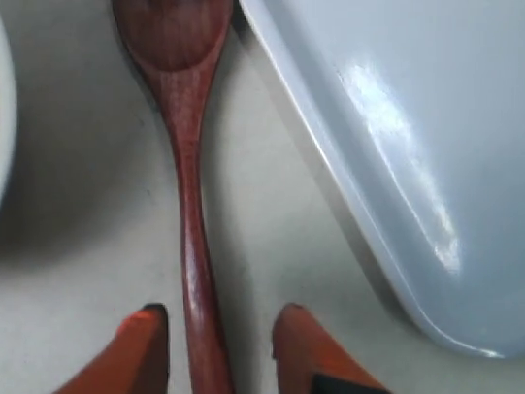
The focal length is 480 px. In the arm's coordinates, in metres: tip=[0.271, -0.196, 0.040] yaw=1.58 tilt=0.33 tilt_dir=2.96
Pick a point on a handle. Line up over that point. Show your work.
Handle: pixel (209, 363)
Where the gripper would land: (219, 305)
Offset right in the image ≈ -0.003 m
Offset up in the image ≈ -0.018 m
Image right, in the arm's axes = (cos(yaw), sin(yaw)) = (cos(1.58), sin(1.58)) = (-0.009, 1.000)
Image up, in the arm's axes = (-sin(yaw), cos(yaw)) = (-1.000, -0.009)
Move = offset right · image right + offset up · image up = -0.003 · (-0.009, 1.000) + (-0.018) · (-1.000, -0.009) = (0.018, -0.003) m
Target = tip + move = (0.271, -0.196) + (0.018, -0.003) = (0.289, -0.199) m
Length of the move = √(0.018² + (-0.003)²) = 0.018 m
Lined up to begin with (within 0.02 m)? 0.018 < 0.02, so yes
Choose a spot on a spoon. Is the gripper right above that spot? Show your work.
Spoon: pixel (172, 38)
Where the gripper would land: (219, 305)
Offset right in the image ≈ -0.015 m
Offset up in the image ≈ 0.086 m
Image right, in the arm's axes = (cos(yaw), sin(yaw)) = (cos(1.58), sin(1.58)) = (-0.009, 1.000)
Image up, in the arm's axes = (-sin(yaw), cos(yaw)) = (-1.000, -0.009)
Move = offset right · image right + offset up · image up = -0.015 · (-0.009, 1.000) + 0.086 · (-1.000, -0.009) = (-0.086, -0.016) m
Target = tip + move = (0.271, -0.196) + (-0.086, -0.016) = (0.185, -0.212) m
Length of the move = √((-0.086)² + (-0.016)²) = 0.087 m
Lined up (within 0.02 m)? 0.087 ≥ 0.02, so no
